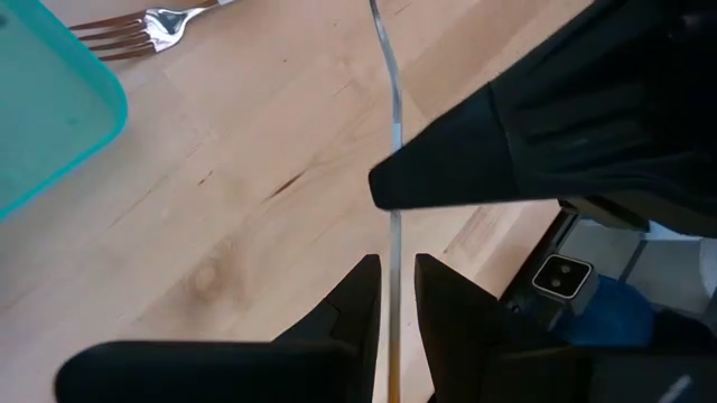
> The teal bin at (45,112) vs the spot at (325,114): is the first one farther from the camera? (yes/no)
No.
